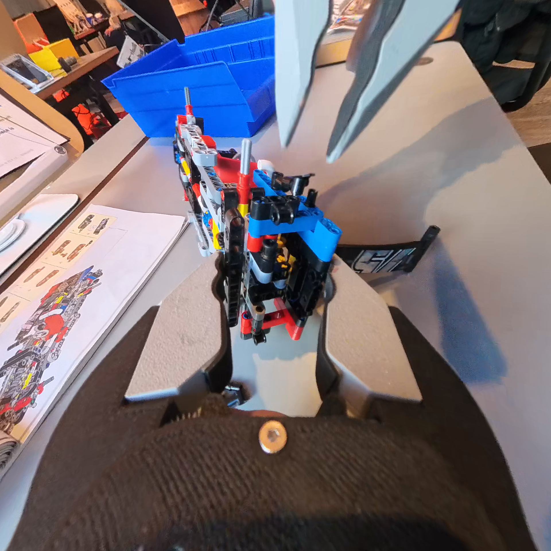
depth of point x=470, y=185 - 225 millimetres
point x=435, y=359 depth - 71 millimetres
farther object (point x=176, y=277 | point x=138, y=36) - Point x=138, y=36
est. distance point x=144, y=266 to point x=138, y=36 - 3762 millimetres
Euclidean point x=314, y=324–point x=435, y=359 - 113 millimetres
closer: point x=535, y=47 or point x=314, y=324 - Point x=314, y=324
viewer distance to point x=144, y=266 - 258 millimetres
